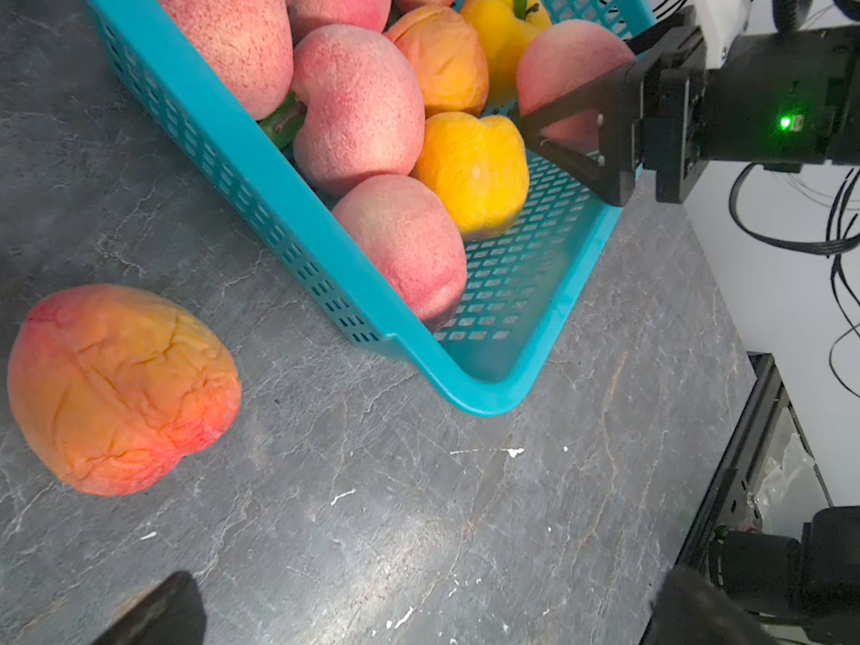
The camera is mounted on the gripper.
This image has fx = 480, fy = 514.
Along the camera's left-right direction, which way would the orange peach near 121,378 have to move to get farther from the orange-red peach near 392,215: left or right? left
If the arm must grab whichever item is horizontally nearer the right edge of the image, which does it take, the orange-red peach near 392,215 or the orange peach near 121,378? the orange-red peach
